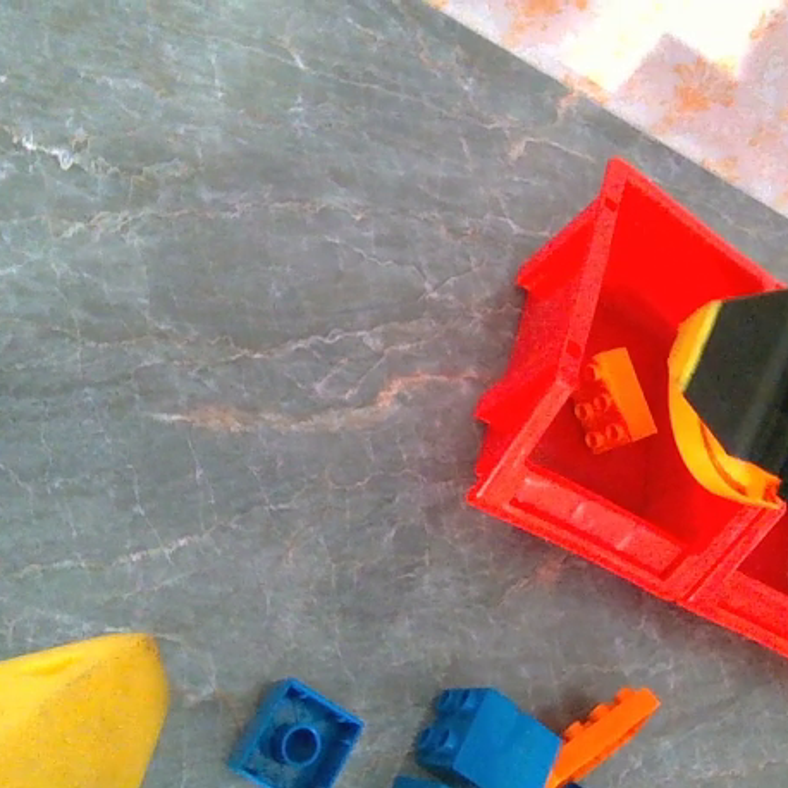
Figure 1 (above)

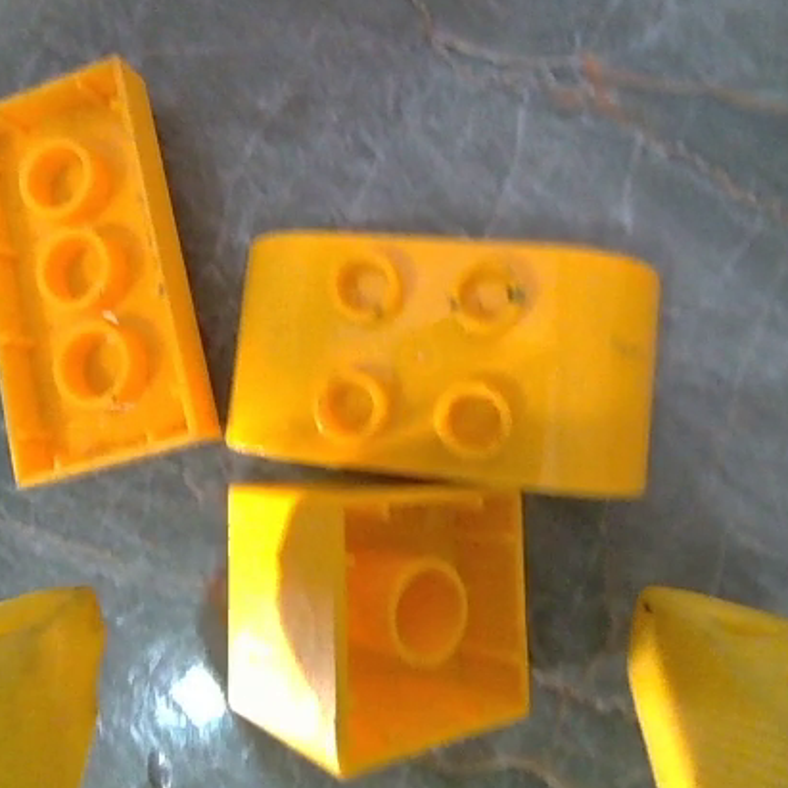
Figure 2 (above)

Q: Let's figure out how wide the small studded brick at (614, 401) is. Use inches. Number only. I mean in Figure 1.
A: 1.4
